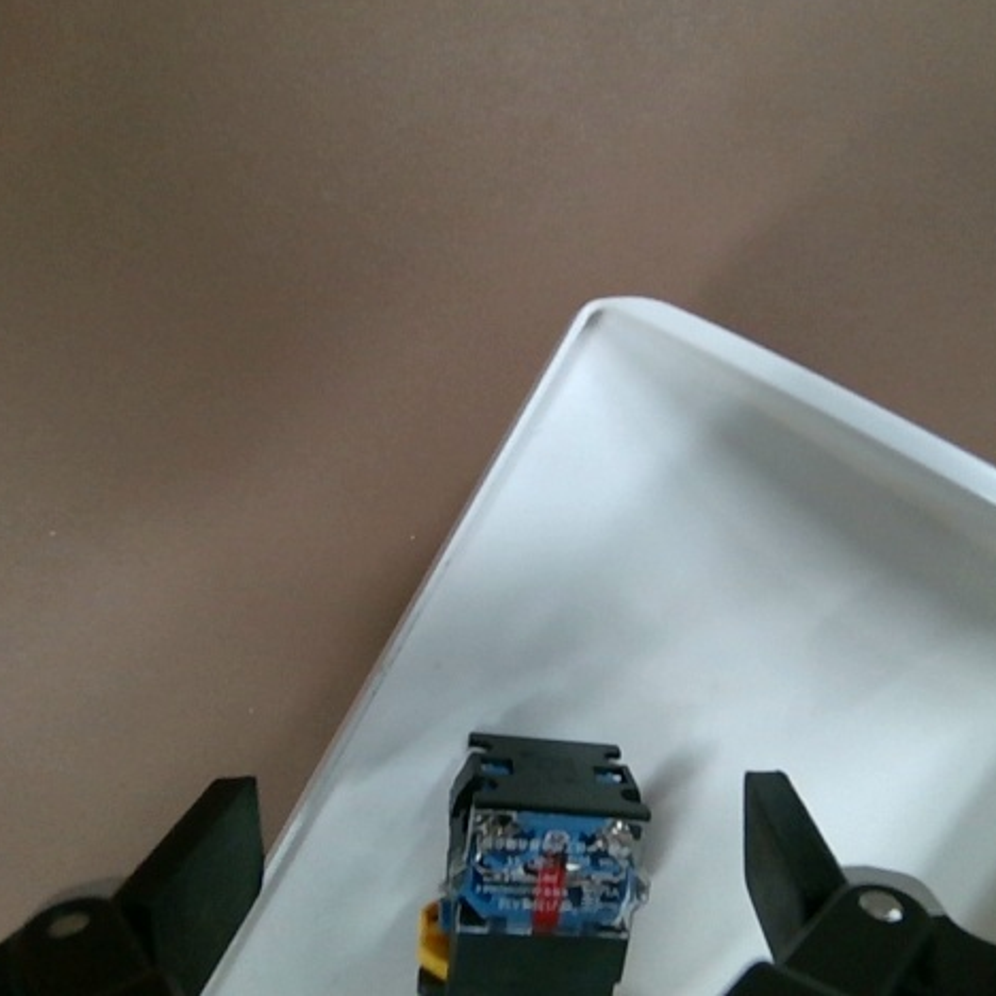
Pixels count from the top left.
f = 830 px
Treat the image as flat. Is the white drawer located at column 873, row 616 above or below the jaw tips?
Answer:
Above.
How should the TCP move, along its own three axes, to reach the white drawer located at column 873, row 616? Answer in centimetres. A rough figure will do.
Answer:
Right: 8 cm, up: 3 cm, forward: 1 cm.
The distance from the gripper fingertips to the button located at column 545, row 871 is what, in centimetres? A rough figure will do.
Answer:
~2 cm.
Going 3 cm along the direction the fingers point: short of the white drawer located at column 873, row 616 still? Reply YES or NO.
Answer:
NO.
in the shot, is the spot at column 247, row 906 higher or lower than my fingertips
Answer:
Lower.
